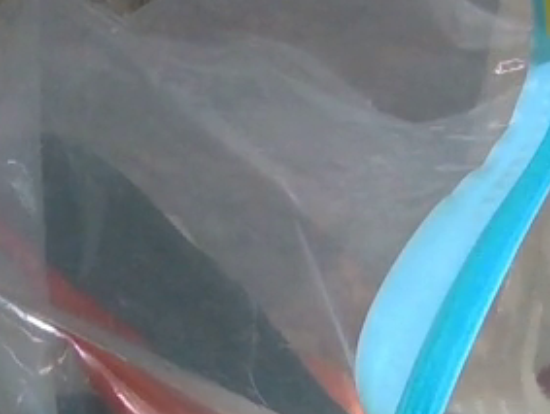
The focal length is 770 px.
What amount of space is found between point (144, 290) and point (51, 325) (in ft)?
0.125

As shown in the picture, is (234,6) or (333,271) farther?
(234,6)

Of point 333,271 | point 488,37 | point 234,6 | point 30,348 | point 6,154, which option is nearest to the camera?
point 30,348

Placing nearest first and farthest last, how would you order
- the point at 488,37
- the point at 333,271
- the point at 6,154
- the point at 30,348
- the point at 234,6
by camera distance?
the point at 30,348 → the point at 6,154 → the point at 333,271 → the point at 234,6 → the point at 488,37

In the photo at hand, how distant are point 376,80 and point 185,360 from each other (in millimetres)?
174

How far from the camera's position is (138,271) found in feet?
1.053

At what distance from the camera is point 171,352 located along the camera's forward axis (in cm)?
31.2

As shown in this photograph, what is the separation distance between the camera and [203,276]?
0.329 metres

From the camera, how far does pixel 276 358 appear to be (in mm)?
326

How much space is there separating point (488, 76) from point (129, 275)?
226mm

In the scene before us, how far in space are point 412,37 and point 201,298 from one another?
0.609 feet

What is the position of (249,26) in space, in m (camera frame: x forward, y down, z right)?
(0.377, -0.088, -0.011)

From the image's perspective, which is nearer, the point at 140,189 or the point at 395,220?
the point at 140,189

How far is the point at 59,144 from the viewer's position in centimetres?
32.5

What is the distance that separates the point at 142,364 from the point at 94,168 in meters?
0.083

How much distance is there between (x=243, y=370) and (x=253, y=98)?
0.420 feet

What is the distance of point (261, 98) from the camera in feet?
1.210

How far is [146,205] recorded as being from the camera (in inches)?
13.02

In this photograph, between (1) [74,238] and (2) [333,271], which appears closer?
(1) [74,238]

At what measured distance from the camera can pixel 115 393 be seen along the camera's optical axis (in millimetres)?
298

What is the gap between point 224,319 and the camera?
324 millimetres

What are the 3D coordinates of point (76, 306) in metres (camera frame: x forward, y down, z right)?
(0.307, 0.038, -0.075)

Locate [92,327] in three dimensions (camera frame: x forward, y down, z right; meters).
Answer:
(0.305, 0.046, -0.069)
